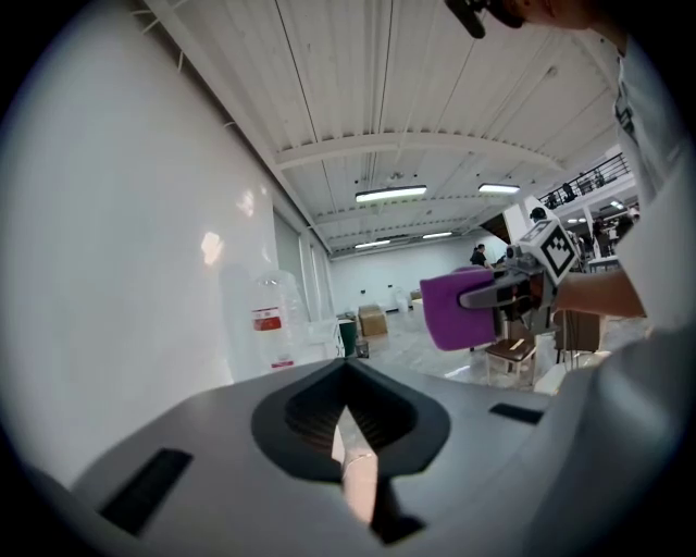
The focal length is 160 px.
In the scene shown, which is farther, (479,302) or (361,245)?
(361,245)

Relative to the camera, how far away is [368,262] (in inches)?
180.49

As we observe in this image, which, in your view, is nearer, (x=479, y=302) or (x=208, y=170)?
(x=479, y=302)

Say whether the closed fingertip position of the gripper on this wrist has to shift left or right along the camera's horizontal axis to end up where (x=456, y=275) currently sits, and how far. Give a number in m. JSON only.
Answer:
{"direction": "right", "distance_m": 0.158}

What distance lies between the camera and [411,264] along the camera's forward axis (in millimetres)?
4551

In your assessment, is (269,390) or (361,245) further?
(361,245)

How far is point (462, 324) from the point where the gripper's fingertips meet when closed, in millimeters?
213

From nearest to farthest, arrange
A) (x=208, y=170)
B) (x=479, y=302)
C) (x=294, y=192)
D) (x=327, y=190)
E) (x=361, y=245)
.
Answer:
(x=479, y=302)
(x=208, y=170)
(x=294, y=192)
(x=327, y=190)
(x=361, y=245)

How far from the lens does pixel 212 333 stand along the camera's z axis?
72.1cm

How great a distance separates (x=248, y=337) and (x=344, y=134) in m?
2.219

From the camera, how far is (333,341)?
1.633 m

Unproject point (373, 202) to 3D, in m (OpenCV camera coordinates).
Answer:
(0.568, -1.584, 3.254)

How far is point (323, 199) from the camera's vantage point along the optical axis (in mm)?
2845

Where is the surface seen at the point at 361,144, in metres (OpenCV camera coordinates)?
(0.169, -1.507, 1.541)

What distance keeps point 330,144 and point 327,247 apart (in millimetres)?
2873

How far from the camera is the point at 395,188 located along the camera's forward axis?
92.47 inches

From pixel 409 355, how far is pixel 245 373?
224.5 centimetres

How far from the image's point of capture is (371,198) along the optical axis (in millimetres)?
2496

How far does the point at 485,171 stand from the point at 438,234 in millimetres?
2261

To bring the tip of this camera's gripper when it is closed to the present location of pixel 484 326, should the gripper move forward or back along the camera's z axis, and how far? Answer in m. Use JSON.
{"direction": "forward", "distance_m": 0.100}

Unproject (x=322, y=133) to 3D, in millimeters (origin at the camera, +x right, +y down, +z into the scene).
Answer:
(-266, -1599, 1454)

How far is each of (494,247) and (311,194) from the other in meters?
5.891

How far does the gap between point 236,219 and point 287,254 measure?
5.010 feet

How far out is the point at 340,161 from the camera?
196.6 cm

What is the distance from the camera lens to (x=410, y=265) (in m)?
4.551

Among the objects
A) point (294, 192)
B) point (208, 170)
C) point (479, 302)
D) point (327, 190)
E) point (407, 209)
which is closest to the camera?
point (479, 302)

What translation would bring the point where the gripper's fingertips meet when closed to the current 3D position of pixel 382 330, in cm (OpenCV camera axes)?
(81.8, 116.2, 354.3)
